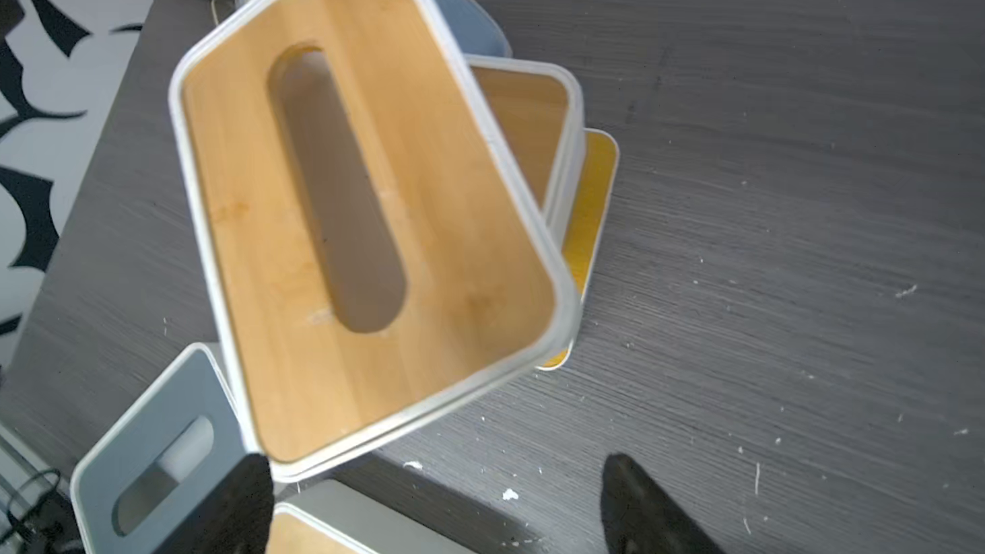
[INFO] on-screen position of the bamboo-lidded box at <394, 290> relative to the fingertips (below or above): Above.
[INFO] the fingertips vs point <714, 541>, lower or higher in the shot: Higher.
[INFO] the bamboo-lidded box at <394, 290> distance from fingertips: 6.7 centimetres.
